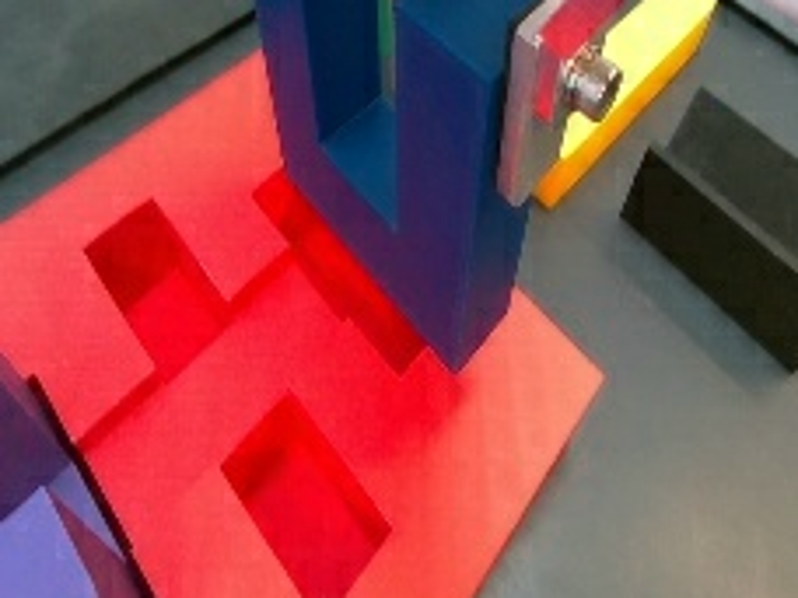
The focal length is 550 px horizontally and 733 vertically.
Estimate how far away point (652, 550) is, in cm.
25.7
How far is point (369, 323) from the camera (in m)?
0.283
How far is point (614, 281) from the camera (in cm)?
33.0
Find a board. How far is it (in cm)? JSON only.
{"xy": [474, 459], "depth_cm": 21.6}
